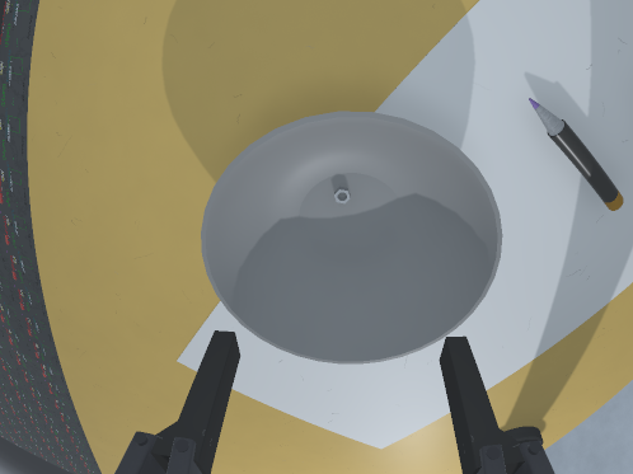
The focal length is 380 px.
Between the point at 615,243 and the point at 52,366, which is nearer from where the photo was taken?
the point at 615,243

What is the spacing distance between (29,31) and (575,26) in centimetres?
136.8

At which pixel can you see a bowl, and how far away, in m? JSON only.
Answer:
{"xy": [357, 249], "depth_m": 0.275}

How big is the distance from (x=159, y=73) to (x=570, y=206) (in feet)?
1.013

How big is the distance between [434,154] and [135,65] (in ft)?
0.653

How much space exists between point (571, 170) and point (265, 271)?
237 mm

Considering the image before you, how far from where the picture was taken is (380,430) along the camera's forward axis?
0.420 metres

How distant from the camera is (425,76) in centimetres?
20.9

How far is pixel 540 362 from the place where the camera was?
1.118 ft

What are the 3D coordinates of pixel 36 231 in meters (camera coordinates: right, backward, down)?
(-0.268, -0.293, -0.010)

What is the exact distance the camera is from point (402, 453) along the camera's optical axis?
0.456 m

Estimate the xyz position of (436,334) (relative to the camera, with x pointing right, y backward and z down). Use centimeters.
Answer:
(8.4, -24.9, 6.8)

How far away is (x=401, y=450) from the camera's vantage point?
1.480 ft

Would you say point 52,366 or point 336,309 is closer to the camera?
point 336,309

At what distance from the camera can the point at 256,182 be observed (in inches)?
9.04

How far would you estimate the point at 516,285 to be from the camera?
0.287 metres

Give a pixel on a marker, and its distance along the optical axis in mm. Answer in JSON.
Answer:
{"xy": [580, 156], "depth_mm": 207}

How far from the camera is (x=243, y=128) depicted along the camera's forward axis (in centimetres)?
23.6

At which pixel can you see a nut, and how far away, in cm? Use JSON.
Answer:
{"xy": [342, 198], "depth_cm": 25.1}
